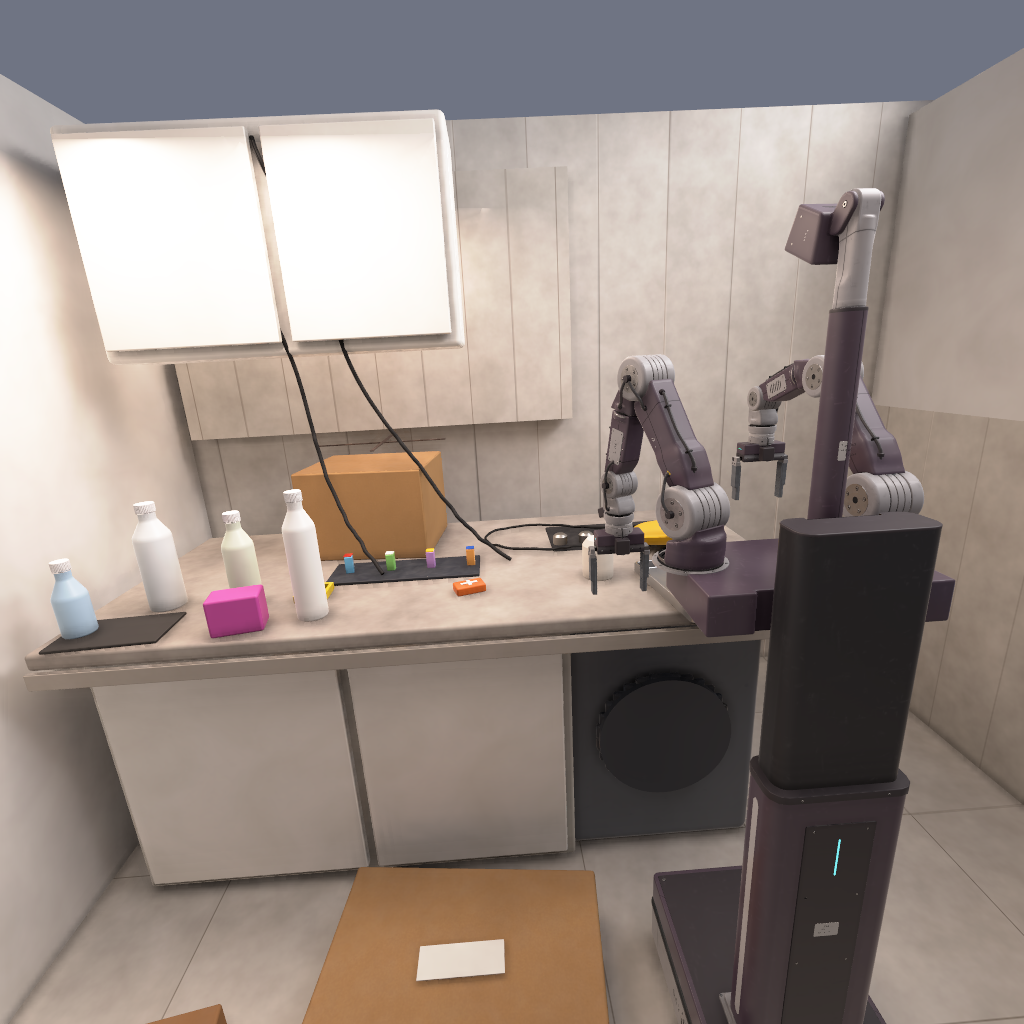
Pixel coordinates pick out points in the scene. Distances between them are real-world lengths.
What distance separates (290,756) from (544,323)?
188.3cm

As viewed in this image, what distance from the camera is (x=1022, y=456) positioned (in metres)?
1.830

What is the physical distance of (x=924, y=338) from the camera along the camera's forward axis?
2.208 meters

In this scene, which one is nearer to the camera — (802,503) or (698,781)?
(698,781)

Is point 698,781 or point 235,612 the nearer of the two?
point 235,612

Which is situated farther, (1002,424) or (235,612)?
(1002,424)

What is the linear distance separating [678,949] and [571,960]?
0.269 metres

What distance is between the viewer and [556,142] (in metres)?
2.183

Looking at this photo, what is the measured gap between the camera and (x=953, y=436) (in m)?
2.098

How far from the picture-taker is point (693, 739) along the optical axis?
5.531ft

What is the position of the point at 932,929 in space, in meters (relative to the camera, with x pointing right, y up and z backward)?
(1.218, -1.209, -1.521)

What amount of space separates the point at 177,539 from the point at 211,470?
1.221 ft

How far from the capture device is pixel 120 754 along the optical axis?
159.6 cm

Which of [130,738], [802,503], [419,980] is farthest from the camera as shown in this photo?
[802,503]

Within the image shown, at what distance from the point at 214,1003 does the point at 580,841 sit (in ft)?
3.776

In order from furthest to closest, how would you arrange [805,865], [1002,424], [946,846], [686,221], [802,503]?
[802,503] > [686,221] > [1002,424] > [946,846] > [805,865]

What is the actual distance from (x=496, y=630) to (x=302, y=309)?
3.839ft

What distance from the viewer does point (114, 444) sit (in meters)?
1.952

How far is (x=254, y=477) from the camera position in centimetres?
250.8

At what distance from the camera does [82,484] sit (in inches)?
70.43

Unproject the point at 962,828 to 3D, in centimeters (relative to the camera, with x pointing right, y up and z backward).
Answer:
(156.8, -110.1, -182.8)

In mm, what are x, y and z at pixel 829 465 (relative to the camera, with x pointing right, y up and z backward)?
(524, 77, -867)

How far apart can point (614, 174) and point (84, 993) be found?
3.314 m
